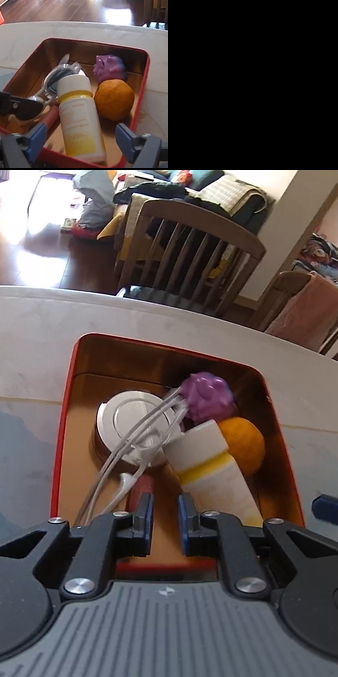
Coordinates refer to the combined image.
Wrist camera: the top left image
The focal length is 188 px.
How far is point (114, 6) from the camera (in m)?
2.127
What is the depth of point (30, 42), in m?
0.436
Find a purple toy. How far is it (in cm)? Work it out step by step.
Position in the image: (110, 69)
Edge pixels: (92, 70), (125, 66)
Size in the image = sqrt((125 - 92)^2 + (70 - 66)^2) = 33 px
Physical size: about 4.8 cm
Depth = focal length * physical size / size in the image = 188 * 4.8 / 33 = 27.3 cm
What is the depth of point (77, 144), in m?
0.192
